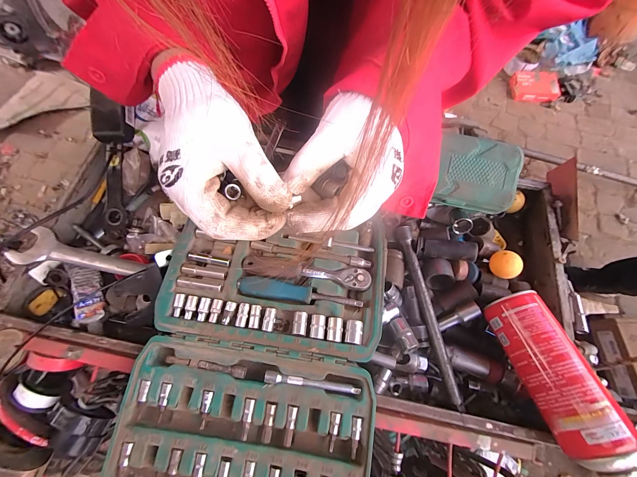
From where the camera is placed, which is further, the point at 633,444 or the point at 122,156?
the point at 122,156

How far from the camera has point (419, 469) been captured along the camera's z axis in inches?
15.61

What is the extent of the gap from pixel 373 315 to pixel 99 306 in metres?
0.344

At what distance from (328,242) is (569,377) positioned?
0.285 meters

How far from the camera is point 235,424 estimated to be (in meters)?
0.293

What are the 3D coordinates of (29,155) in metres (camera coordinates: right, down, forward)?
(-1.274, -0.367, 1.237)

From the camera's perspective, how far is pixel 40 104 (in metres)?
1.338

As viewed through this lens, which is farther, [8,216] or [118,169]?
[8,216]

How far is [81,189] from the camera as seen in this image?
40.2cm

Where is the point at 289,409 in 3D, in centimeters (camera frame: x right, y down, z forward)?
(-2.9, 17.4, 28.5)

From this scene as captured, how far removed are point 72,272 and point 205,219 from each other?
0.314 meters

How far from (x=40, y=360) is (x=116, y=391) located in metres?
0.090

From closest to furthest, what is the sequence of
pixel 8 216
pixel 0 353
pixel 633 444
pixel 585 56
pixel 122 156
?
pixel 633 444 < pixel 122 156 < pixel 0 353 < pixel 8 216 < pixel 585 56

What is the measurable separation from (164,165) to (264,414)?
9.86 inches

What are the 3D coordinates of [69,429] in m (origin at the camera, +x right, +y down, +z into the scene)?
(-0.268, 0.206, 0.302)

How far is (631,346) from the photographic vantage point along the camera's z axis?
78.5 cm

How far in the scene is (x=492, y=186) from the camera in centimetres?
38.8

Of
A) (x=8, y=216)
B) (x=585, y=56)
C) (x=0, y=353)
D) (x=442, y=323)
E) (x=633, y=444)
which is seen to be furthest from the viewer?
(x=585, y=56)

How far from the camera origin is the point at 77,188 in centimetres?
39.8

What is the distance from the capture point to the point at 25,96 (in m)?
1.361

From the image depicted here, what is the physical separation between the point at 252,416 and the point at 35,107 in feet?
6.038

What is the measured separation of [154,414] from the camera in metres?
0.288

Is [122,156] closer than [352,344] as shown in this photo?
No
